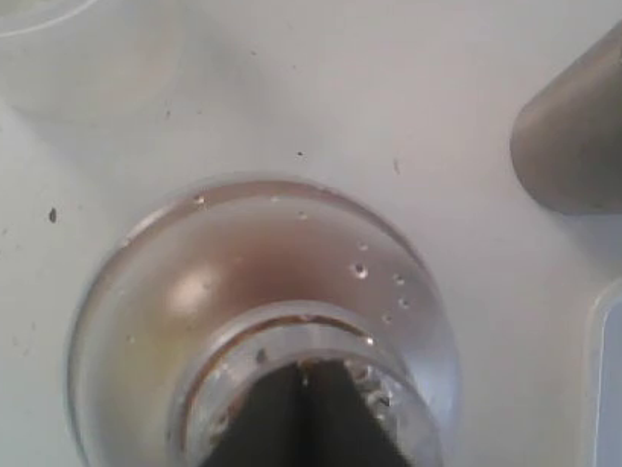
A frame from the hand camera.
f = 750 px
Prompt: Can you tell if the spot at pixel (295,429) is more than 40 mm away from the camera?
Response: Yes.

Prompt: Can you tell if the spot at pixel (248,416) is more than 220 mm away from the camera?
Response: No.

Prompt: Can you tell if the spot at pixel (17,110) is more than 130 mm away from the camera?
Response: Yes.

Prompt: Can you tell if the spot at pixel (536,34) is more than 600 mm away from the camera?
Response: No.

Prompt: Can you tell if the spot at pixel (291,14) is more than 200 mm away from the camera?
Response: Yes.

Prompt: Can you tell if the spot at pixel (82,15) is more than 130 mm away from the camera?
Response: Yes.

